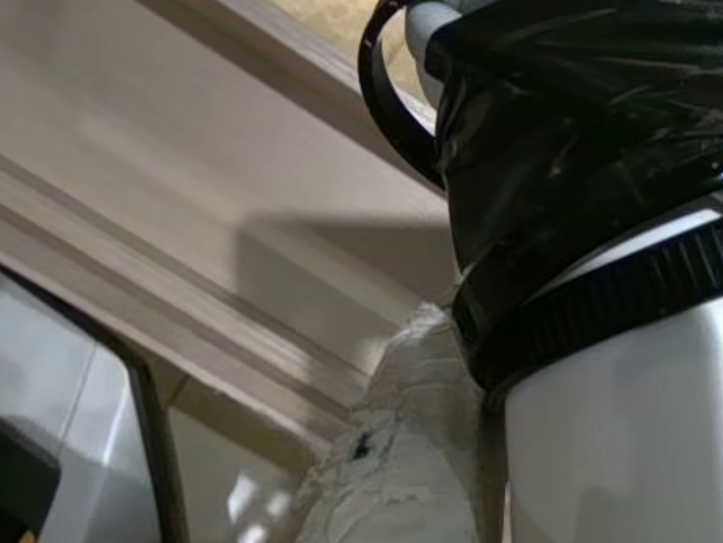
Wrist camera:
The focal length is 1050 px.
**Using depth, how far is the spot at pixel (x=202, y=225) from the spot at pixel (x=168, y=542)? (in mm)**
255

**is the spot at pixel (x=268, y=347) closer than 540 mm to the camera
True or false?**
False

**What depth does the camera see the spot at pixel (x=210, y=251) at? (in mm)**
838

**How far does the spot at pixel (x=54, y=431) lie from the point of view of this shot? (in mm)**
844

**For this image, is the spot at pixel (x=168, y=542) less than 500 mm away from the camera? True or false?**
False

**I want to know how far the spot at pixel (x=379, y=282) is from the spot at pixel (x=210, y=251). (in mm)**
126

